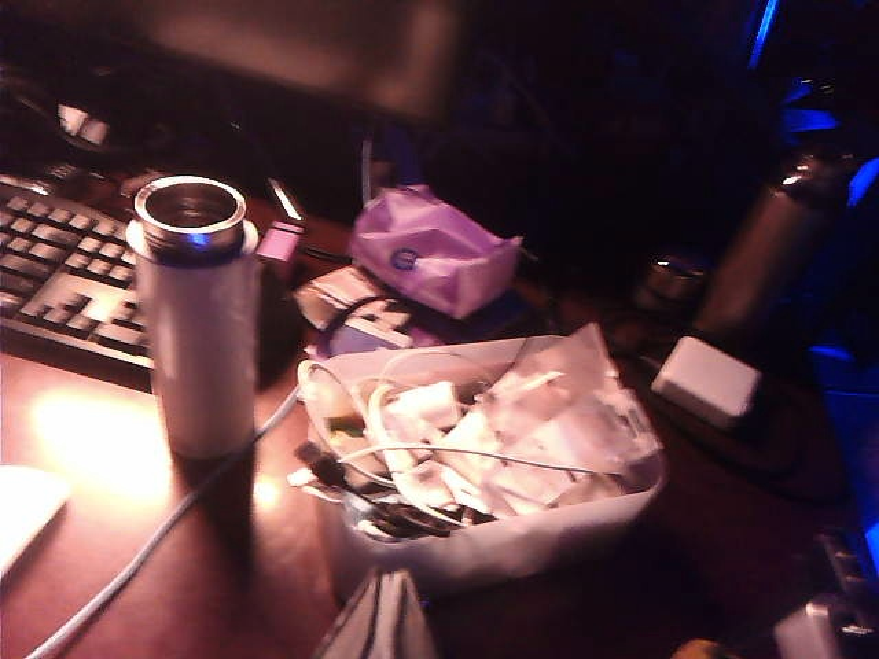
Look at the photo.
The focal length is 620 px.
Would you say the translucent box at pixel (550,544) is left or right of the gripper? Right
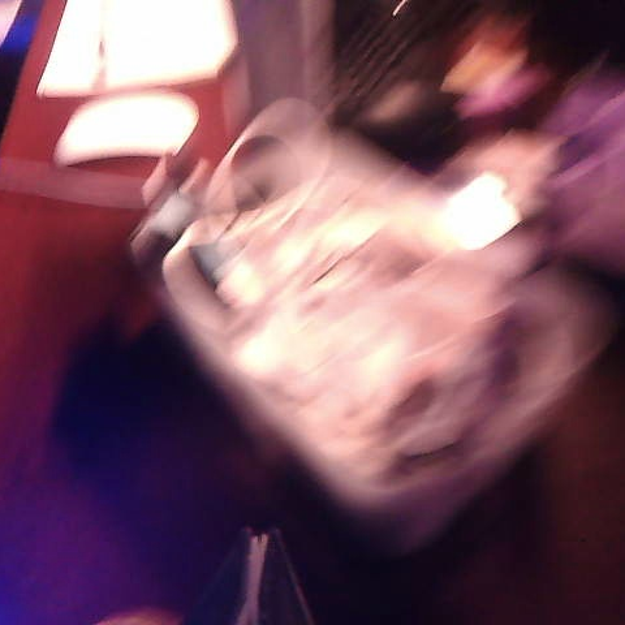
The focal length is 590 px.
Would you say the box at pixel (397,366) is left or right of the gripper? Right
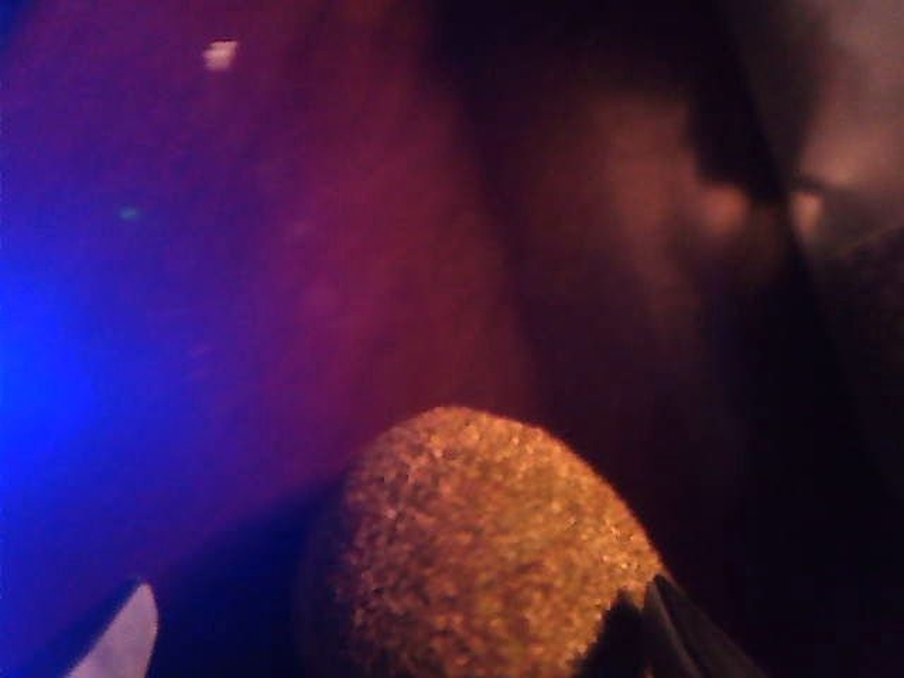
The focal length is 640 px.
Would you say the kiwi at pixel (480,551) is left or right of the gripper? Right
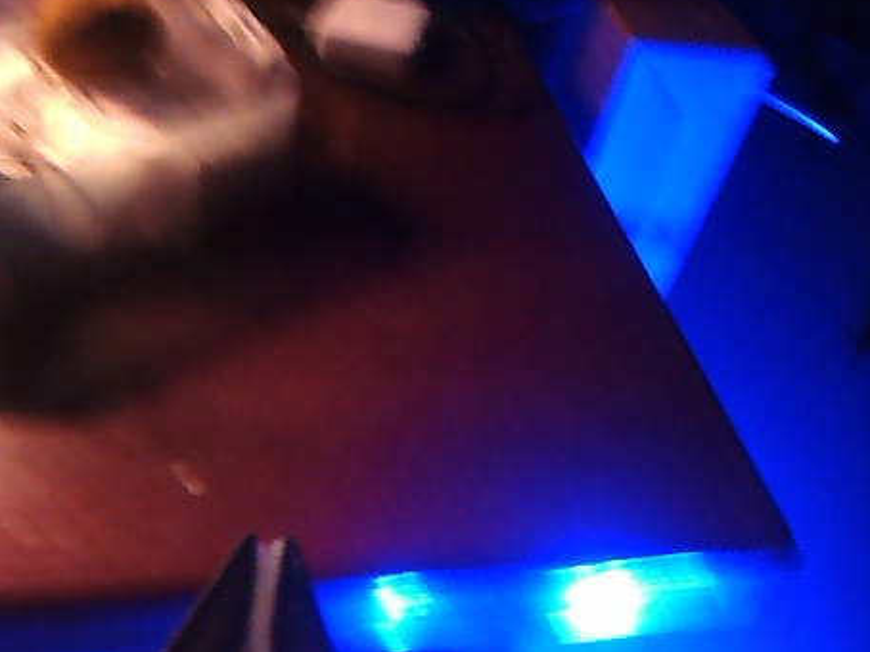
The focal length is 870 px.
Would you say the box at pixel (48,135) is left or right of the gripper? Left
